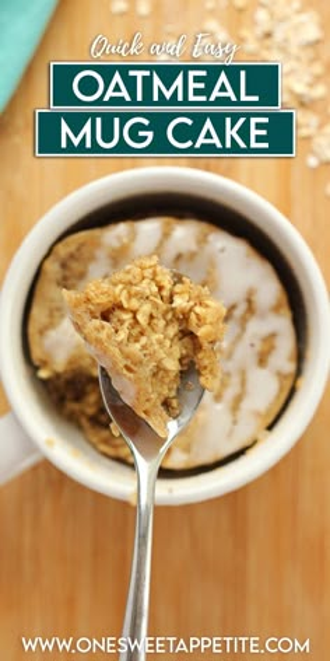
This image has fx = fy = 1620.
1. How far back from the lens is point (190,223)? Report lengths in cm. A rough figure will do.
48 centimetres
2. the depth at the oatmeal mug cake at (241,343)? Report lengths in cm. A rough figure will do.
47 centimetres
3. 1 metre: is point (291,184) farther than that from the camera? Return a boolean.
false
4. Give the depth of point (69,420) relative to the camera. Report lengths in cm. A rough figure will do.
48 centimetres
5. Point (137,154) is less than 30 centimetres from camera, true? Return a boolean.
false
